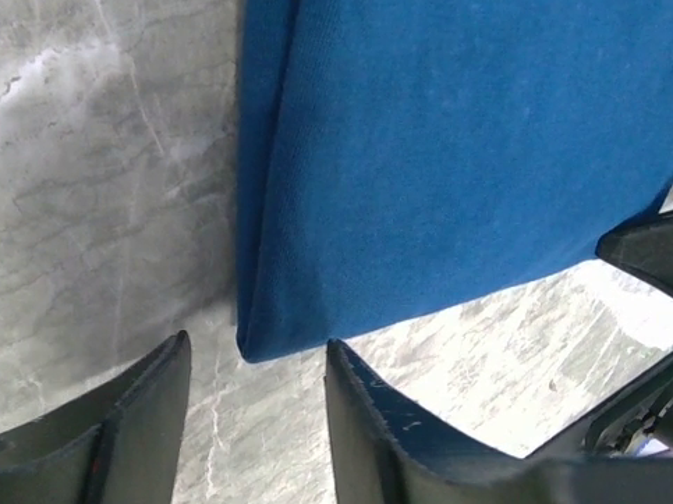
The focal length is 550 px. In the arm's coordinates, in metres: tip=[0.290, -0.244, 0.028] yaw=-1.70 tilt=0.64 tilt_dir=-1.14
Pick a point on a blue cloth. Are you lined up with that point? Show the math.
Blue cloth: at (461, 110)
Going straight down, the gripper lands at: (242, 334)
Gap right in the image ≈ 0.068 m
Gap up in the image ≈ 0.055 m
Image right, in the arm's axes = (cos(yaw), sin(yaw)) = (cos(-1.70), sin(-1.70)) = (-0.129, -0.992)
Image up, in the arm's axes = (-sin(yaw), cos(yaw)) = (0.992, -0.129)
Move = gap right × image right + gap up × image up = 0.068 × (-0.129, -0.992) + 0.055 × (0.992, -0.129) = (0.046, -0.075) m
Goal = tip + move = (0.290, -0.244) + (0.046, -0.075) = (0.336, -0.319) m
Length of the move = √(0.046² + (-0.075)²) = 0.088 m
Lined up (within 0.02 m)? 0.088 ≥ 0.02, so no
